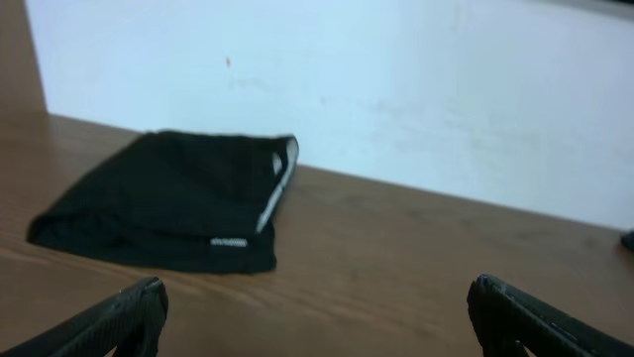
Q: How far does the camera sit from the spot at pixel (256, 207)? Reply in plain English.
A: The spot at pixel (256, 207) lies at roughly 41.6 cm from the camera.
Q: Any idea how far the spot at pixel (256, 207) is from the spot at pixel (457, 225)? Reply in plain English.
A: The vector from the spot at pixel (256, 207) to the spot at pixel (457, 225) has a length of 34.5 cm.
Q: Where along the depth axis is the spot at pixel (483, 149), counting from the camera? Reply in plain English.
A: The spot at pixel (483, 149) sits 60.1 cm from the camera.
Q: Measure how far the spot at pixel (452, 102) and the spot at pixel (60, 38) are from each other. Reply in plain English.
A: Straight-line distance, the spot at pixel (452, 102) to the spot at pixel (60, 38): 70.6 cm.
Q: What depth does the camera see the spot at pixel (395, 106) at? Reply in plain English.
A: Relative to the camera, the spot at pixel (395, 106) sits at a depth of 57.8 cm.
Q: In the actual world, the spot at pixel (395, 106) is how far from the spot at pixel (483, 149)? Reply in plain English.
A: Between the spot at pixel (395, 106) and the spot at pixel (483, 149), the distance is 18.8 cm.
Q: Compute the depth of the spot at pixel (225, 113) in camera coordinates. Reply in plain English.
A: Looking through the camera, the spot at pixel (225, 113) is about 60.5 cm away.
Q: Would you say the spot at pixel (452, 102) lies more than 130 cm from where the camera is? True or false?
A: False
